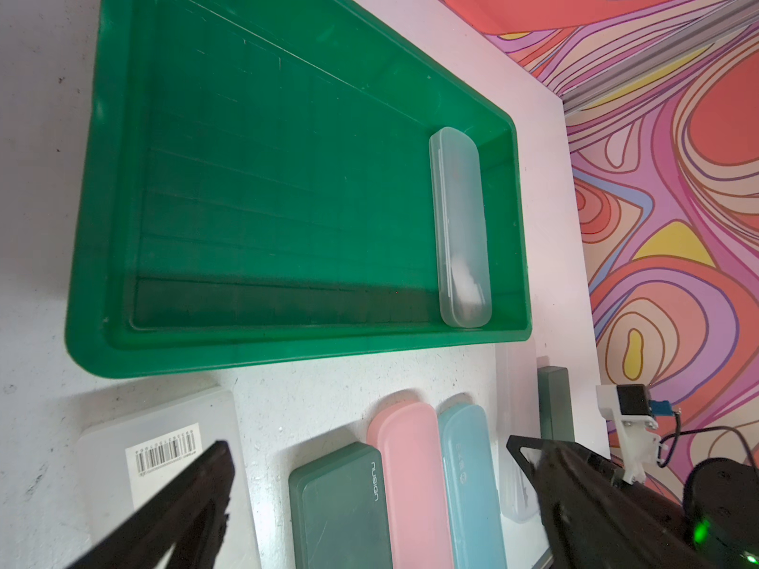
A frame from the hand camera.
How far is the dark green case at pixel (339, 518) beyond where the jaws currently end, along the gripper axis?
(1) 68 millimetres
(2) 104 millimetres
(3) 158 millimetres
1
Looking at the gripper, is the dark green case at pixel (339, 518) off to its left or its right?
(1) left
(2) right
1
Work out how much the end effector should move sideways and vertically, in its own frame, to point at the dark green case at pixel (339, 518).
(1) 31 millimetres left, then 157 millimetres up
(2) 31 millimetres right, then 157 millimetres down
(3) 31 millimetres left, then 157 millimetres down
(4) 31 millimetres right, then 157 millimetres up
3
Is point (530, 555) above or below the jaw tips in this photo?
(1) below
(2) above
1
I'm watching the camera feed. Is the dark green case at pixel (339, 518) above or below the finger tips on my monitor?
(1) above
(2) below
2
